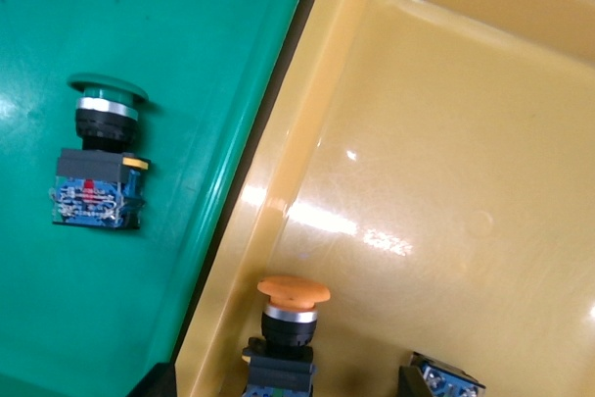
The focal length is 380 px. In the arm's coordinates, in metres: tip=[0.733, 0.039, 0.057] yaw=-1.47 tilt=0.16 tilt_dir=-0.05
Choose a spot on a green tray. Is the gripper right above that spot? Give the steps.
Green tray: pixel (94, 299)
Where the gripper would land: (292, 357)
Offset right in the picture ~ -0.116 m
Offset up in the picture ~ 0.027 m
Picture right, in the arm's axes = (cos(yaw), sin(yaw)) = (cos(-1.47), sin(-1.47)) = (0.101, -0.995)
Picture up, in the arm's axes = (-sin(yaw), cos(yaw)) = (0.995, 0.101)
Move = offset right * picture right + offset up * picture up = -0.116 * (0.101, -0.995) + 0.027 * (0.995, 0.101) = (0.015, 0.118) m
New position = tip + move = (0.733, 0.039) + (0.015, 0.118) = (0.748, 0.157) m
Length of the move = sqrt(0.015**2 + 0.118**2) = 0.119 m
Lined up (within 0.02 m)? 0.119 >= 0.02, so no
